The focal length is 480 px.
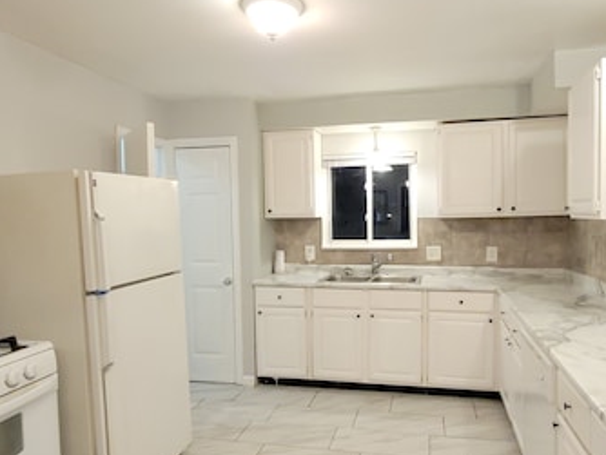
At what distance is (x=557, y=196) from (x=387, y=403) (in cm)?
203

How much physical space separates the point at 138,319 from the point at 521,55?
281 centimetres

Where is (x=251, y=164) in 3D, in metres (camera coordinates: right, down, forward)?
(-0.42, -0.54, 4.15)

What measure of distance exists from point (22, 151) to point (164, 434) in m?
1.75

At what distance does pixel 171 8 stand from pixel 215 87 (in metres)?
1.49

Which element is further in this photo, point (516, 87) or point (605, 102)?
point (516, 87)

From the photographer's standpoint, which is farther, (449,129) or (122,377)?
(449,129)

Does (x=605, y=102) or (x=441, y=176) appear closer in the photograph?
(x=605, y=102)

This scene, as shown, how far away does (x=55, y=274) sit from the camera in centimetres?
227

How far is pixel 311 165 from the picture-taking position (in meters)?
4.10

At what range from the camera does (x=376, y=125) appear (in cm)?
406

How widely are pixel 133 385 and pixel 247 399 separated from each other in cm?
154

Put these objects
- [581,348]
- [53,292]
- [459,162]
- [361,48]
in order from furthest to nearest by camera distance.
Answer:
[459,162], [361,48], [53,292], [581,348]

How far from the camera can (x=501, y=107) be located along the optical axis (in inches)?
151

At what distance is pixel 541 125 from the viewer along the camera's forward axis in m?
3.55

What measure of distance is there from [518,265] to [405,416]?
1.57 m

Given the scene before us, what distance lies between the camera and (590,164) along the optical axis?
226 cm

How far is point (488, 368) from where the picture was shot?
351cm

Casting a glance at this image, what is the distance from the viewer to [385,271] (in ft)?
13.7

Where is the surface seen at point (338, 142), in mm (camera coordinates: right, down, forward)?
(333, -756, 4291)

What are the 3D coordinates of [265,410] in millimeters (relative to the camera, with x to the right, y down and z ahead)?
(-263, 1369, 3591)

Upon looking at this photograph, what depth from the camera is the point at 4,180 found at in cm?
231

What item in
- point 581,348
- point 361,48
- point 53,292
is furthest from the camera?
point 361,48
